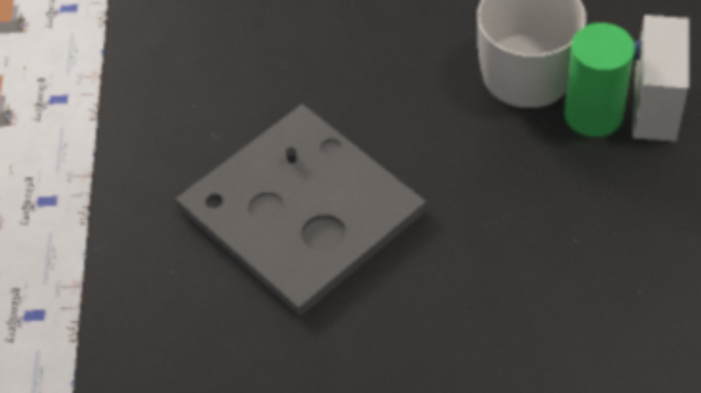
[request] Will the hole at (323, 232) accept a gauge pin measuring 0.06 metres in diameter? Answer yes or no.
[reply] No.
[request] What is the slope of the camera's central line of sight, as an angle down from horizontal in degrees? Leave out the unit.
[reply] 54
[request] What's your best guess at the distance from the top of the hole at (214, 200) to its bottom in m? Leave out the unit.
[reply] 0.01
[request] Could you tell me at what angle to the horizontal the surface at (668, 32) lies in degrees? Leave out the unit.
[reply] 0
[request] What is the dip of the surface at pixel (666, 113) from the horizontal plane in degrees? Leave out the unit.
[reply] 90
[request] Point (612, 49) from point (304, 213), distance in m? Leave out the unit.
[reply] 0.27
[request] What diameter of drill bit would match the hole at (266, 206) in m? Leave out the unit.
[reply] 0.03
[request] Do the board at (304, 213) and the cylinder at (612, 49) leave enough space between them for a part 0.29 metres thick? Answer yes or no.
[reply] No.
